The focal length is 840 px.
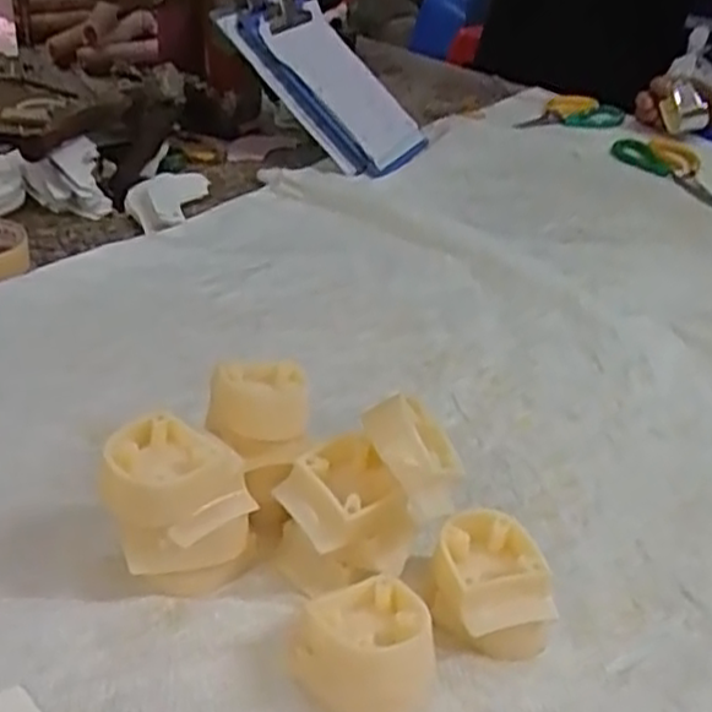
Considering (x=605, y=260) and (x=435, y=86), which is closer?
(x=605, y=260)

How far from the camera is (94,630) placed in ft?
1.22

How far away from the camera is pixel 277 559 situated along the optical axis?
0.43 m

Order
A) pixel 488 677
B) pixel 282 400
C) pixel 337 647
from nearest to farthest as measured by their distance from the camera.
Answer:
pixel 337 647
pixel 488 677
pixel 282 400

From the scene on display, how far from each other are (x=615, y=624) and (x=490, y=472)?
124 millimetres

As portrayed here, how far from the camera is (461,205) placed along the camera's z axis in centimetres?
84.6

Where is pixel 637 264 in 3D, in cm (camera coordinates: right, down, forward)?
(26.4, -8.6, 80.2)

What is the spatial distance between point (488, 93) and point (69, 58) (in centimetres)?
61.8

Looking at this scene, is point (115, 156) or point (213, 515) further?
point (115, 156)

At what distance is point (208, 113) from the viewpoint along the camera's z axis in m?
1.01

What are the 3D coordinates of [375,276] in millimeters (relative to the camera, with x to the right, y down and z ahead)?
(16, -67, 714)

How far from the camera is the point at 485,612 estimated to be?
38.3 centimetres

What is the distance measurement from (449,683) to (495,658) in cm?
3.1

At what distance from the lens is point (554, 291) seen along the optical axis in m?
0.72

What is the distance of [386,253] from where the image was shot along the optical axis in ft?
2.44

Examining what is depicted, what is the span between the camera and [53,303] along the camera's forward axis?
0.61 meters

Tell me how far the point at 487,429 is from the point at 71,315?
30.8 cm

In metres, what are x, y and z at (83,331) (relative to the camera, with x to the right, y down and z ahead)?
(-0.195, -0.018, 0.593)

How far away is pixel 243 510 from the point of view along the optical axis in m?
0.39

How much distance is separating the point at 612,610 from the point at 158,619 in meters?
0.23

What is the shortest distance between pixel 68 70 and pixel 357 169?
1.319 feet

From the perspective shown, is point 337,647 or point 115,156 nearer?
point 337,647

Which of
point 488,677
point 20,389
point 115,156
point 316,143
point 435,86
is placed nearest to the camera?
point 488,677
